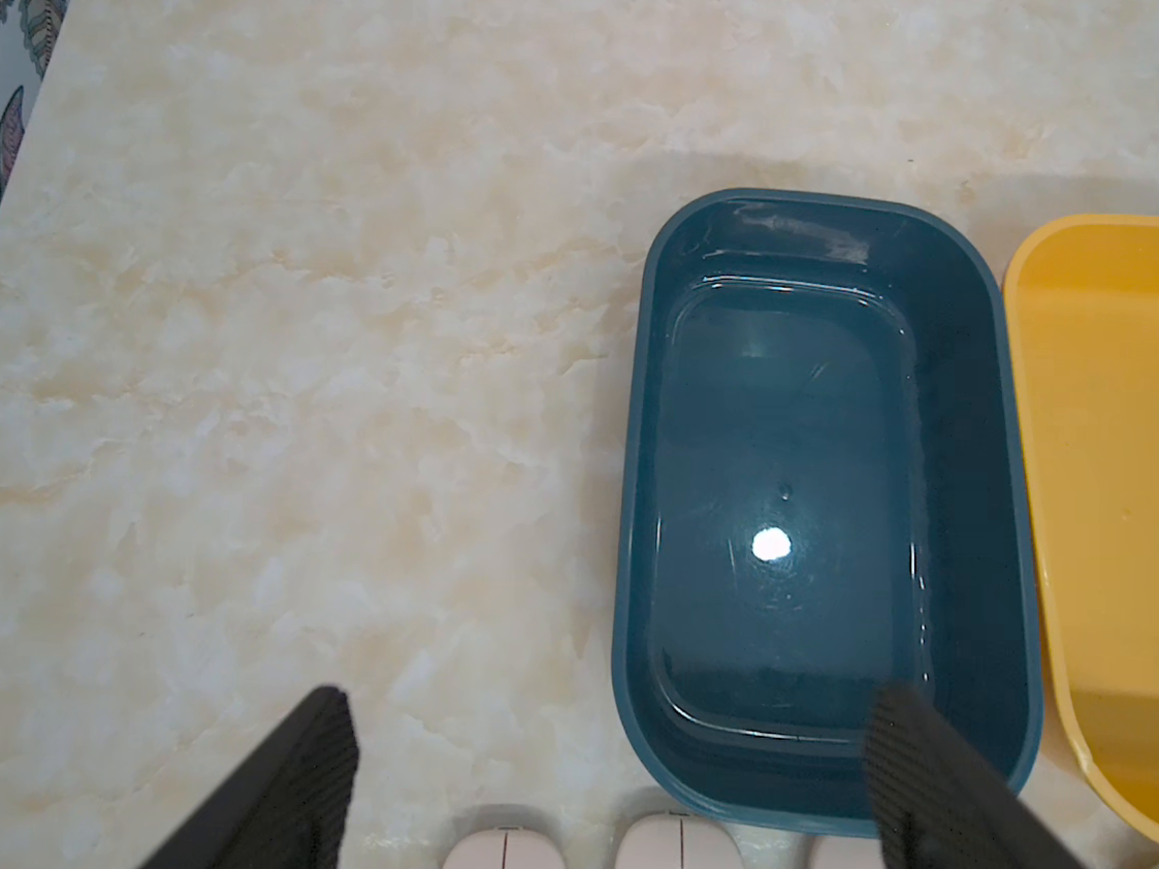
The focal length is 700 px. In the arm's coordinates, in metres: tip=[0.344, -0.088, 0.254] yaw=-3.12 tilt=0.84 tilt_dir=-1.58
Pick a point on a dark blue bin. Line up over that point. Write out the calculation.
Dark blue bin: at (827, 520)
Where the gripper would land: (602, 653)
Offset right in the picture ≈ 0.110 m
Offset up in the picture ≈ 0.056 m
Picture right, in the arm's axes = (cos(yaw), sin(yaw)) = (cos(-3.12), sin(-3.12)) = (-1.000, -0.022)
Picture up, in the arm's axes = (-sin(yaw), cos(yaw)) = (0.022, -1.000)
Move = offset right × picture right + offset up × picture up = 0.110 × (-1.000, -0.022) + 0.056 × (0.022, -1.000) = (-0.109, -0.058) m
New position = tip + move = (0.344, -0.088) + (-0.109, -0.058) = (0.235, -0.146) m
Distance to move = √((-0.109)² + (-0.058)²) = 0.123 m
Lined up to begin with (within 0.02 m)? 0.123 ≥ 0.02, so no
